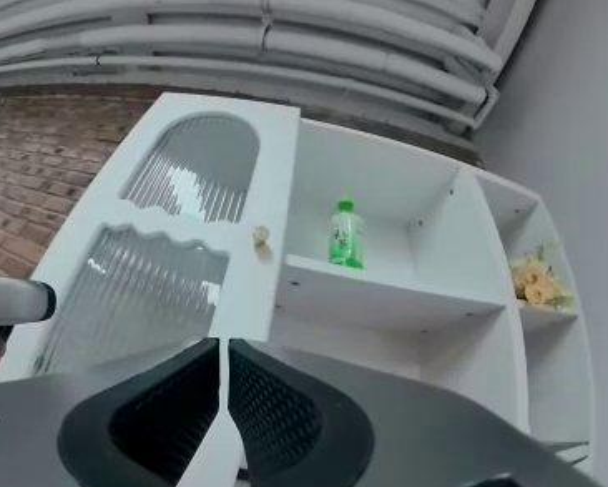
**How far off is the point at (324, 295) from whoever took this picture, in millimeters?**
Approx. 392 mm

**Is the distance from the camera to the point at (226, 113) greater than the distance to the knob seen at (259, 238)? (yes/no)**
Yes

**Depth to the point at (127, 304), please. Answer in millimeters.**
Approx. 230 mm

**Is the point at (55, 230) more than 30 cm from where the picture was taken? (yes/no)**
Yes

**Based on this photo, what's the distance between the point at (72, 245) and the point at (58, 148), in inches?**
Approx. 32.4 in

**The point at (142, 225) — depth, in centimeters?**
Approx. 27.1 cm

